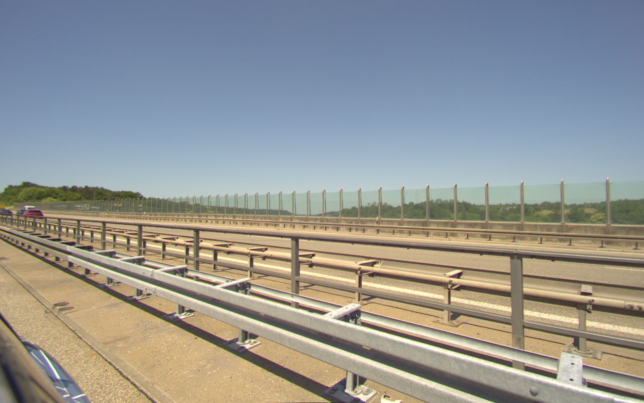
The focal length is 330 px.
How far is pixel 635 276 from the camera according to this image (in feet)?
28.7

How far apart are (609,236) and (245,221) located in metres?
29.9

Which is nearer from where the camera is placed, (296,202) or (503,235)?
(503,235)

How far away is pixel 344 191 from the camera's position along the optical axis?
29.6 meters

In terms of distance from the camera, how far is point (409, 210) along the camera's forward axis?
83.2 ft

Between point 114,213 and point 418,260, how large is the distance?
71.9 meters

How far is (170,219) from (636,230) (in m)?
48.9

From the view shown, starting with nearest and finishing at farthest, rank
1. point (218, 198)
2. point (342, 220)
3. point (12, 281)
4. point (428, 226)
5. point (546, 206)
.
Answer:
point (12, 281)
point (546, 206)
point (428, 226)
point (342, 220)
point (218, 198)

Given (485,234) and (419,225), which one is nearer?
(485,234)

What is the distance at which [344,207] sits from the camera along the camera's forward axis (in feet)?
96.4

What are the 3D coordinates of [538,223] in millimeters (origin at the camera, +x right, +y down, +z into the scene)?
(13086, 1318, 19802)

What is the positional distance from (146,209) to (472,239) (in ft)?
174

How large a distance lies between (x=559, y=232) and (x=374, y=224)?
12.1 meters

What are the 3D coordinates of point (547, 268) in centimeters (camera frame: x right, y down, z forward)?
(669, 193, 972)

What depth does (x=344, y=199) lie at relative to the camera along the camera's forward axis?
29.6 meters

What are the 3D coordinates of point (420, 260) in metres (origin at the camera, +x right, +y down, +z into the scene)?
(3.47, 1.96, 11.19)

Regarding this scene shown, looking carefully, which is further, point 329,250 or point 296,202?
point 296,202

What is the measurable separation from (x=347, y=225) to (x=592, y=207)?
50.7 feet

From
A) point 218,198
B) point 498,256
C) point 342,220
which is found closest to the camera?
point 498,256

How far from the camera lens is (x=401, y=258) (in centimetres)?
1164

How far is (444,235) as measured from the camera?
23253mm

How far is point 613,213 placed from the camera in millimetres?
17583

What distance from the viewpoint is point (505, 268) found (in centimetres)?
981
